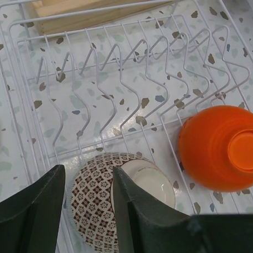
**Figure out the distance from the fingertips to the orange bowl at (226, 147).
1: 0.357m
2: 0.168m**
2: 0.168m

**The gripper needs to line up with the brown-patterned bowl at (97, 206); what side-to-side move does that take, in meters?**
0.005m to the right.

